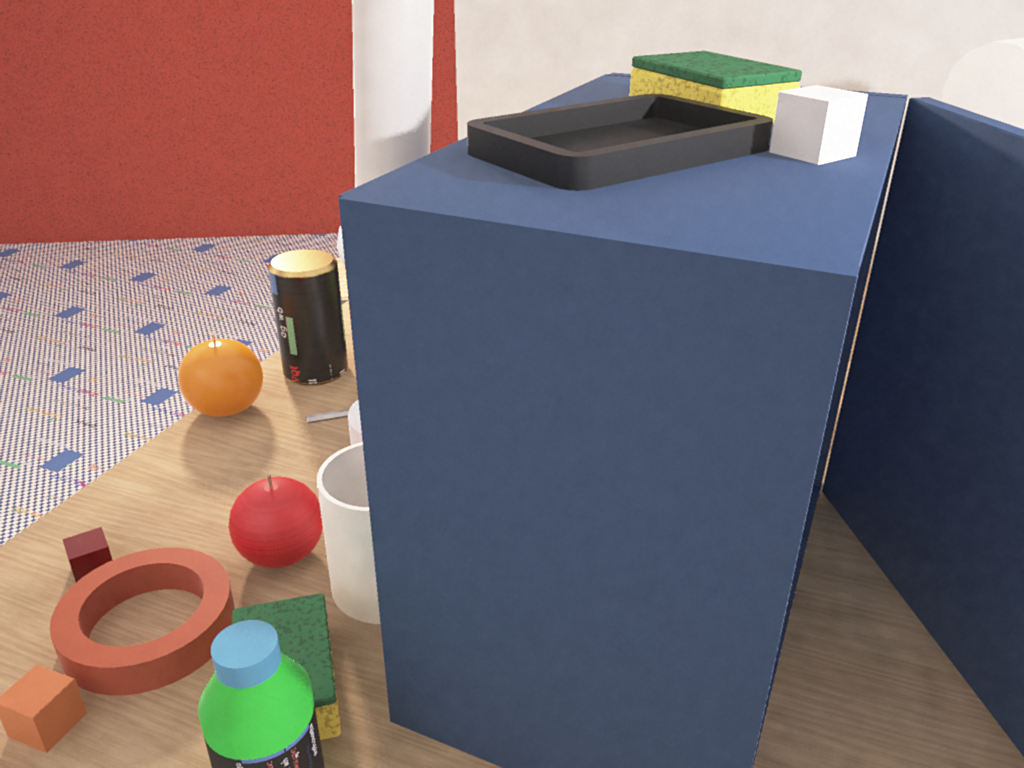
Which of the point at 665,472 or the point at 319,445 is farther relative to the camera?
the point at 319,445

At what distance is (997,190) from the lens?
1.528 feet

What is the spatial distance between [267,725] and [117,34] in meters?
3.77

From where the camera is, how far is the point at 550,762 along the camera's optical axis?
17.72 inches

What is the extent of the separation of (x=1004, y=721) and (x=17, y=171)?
4.17m

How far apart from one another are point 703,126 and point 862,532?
0.35 m

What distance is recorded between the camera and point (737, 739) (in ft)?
1.26

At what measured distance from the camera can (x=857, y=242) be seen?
0.989ft

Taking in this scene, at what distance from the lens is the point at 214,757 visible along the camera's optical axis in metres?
0.40

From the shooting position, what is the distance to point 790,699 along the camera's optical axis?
1.679 feet

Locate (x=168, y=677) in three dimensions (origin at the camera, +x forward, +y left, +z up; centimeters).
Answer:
(51.8, 21.0, -17.9)

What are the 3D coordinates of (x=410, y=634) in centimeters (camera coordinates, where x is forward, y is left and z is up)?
(45.2, 5.4, -13.4)

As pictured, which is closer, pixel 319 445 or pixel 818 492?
pixel 818 492

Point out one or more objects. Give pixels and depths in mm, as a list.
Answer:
- cube [817, 124]: 389 mm
- sponge [714, 79]: 444 mm

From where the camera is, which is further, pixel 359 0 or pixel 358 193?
pixel 359 0

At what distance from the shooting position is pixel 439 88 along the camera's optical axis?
3.70m

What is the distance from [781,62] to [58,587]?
0.97m

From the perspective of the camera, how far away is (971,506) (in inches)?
19.87
